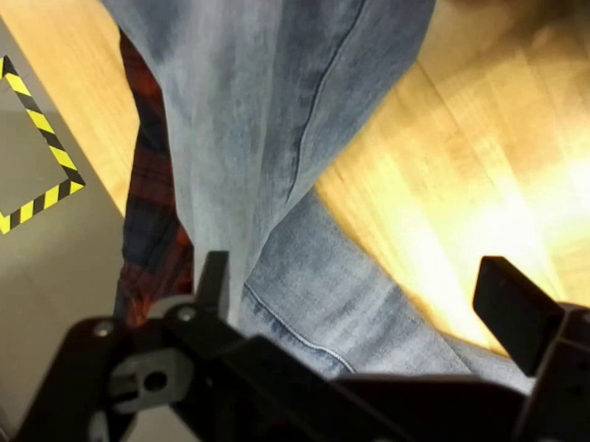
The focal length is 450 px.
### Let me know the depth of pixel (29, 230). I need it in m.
Its depth is about 1.64 meters.

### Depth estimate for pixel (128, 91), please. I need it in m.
0.31 meters or so.

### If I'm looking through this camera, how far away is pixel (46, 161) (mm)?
That's 1518 millimeters.

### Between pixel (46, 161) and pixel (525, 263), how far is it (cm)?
About 161 centimeters, straight-line.

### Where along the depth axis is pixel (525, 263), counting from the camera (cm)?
That's 28 centimeters.

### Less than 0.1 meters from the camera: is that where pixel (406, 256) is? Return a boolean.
false

